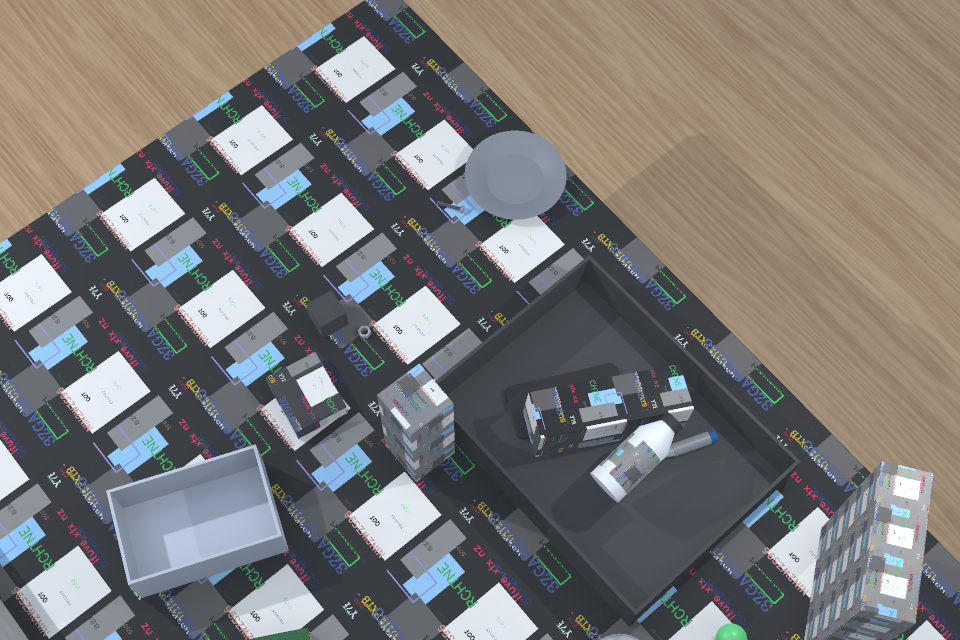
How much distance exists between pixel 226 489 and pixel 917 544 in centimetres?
88.4

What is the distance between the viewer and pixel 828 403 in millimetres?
2573

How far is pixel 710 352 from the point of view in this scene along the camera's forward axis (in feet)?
6.327

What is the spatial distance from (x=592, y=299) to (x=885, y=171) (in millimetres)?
1084

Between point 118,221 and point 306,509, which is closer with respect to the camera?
point 306,509

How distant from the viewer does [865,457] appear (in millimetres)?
2531

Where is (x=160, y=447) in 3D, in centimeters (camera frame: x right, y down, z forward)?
(-43.4, 17.3, 186.6)

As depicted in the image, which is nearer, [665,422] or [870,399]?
[665,422]

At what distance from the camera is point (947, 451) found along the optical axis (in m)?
2.537

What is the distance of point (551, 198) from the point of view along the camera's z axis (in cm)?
200.7

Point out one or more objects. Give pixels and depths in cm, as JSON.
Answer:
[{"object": "box", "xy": [604, 409], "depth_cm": 180.2}, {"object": "marker", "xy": [693, 443], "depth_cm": 185.3}]

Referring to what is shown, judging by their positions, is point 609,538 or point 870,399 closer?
point 609,538

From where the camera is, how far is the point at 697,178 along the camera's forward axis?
2764mm

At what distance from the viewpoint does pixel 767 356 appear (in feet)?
8.563

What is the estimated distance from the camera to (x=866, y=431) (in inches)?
100.44

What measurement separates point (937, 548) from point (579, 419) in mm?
507

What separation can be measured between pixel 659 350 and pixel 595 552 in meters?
0.299

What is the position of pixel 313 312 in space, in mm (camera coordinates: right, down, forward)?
(-231, -10, 1903)
